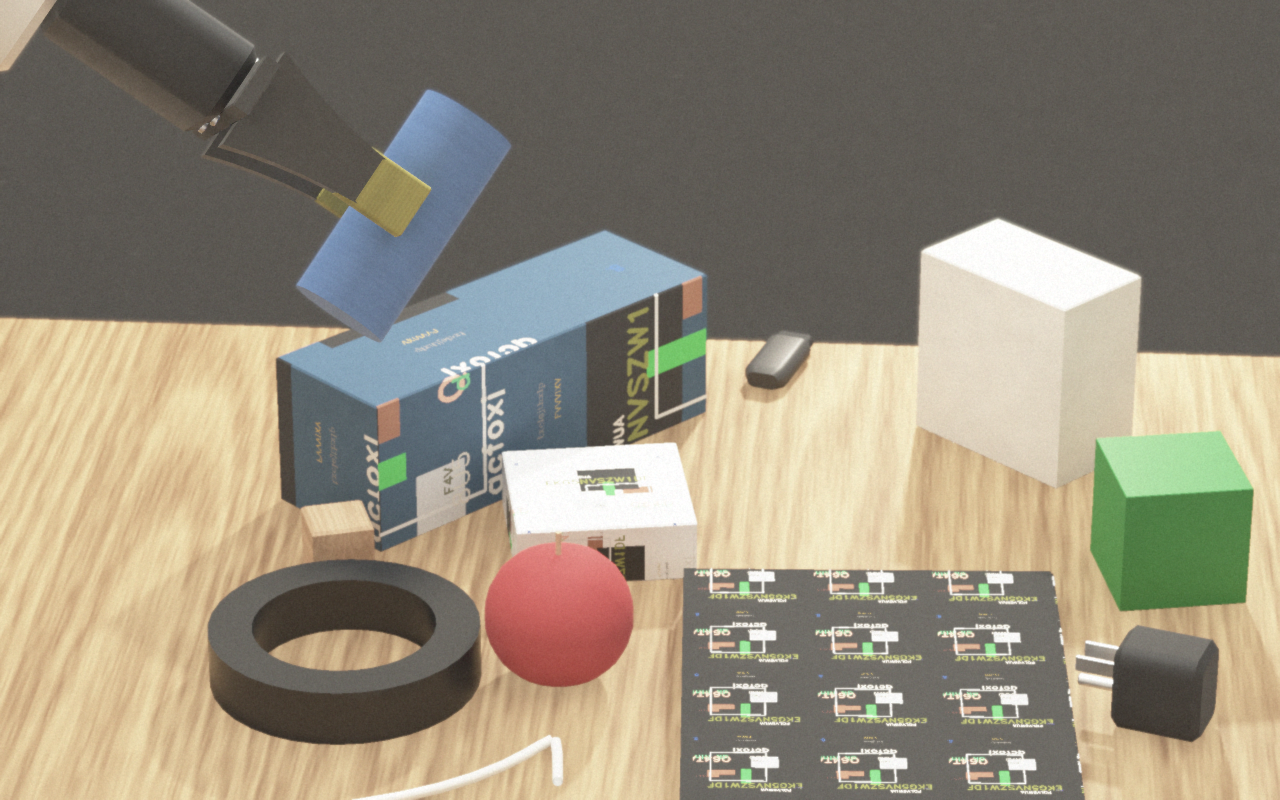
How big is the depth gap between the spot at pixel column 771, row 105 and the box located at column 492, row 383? 279 cm.
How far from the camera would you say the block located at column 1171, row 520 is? 184 cm.
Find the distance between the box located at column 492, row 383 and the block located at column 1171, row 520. 30 cm.
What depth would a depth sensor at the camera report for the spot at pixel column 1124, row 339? 195 cm.
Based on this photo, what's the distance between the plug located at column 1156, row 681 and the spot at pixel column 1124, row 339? 25 cm.
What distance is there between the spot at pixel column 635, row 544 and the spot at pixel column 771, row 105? 287 cm.
